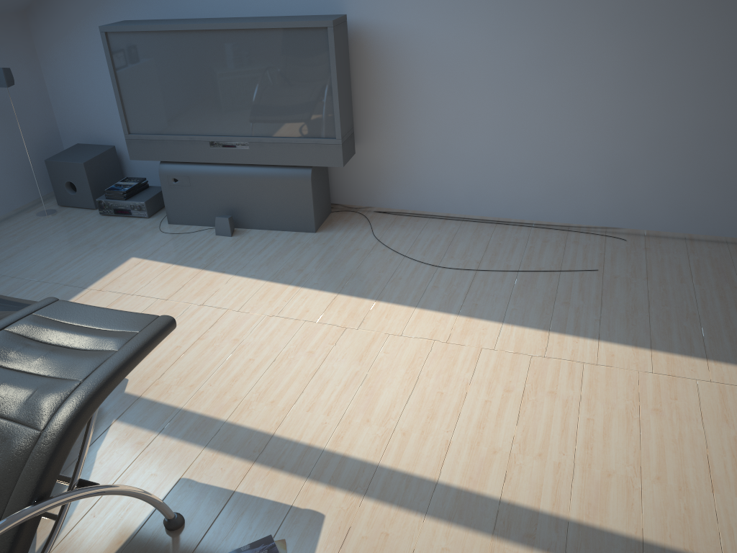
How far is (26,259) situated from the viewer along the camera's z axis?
4528 mm

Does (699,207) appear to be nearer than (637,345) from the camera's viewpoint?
No

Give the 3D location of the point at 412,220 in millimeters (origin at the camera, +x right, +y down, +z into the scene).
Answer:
(326, -418, 4780)

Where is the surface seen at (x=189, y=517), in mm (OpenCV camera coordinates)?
(-677, 911, 2417)

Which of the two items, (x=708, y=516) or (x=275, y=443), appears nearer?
(x=708, y=516)

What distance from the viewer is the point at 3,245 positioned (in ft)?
15.7

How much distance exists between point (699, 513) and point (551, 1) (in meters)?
2.98

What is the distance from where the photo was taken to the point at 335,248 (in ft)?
14.5

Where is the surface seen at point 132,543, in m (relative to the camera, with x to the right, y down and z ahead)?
(-0.86, 0.97, 2.32)

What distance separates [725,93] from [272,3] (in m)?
2.99

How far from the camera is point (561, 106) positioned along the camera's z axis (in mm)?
4145

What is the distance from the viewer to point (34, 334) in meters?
2.33

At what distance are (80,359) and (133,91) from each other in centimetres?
299

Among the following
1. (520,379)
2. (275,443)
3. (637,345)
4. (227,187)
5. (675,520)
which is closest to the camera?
(675,520)

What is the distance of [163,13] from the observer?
4.78 metres

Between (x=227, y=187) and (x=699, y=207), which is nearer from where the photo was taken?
(x=699, y=207)

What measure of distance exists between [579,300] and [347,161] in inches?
73.0

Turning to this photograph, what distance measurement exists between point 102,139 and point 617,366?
4.58 meters

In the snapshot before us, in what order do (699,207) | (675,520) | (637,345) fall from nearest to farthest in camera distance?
(675,520) < (637,345) < (699,207)

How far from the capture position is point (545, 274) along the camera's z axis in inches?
155

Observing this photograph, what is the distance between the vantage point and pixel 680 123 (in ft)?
13.0

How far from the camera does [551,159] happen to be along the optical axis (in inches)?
170

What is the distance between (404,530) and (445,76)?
3.04 metres
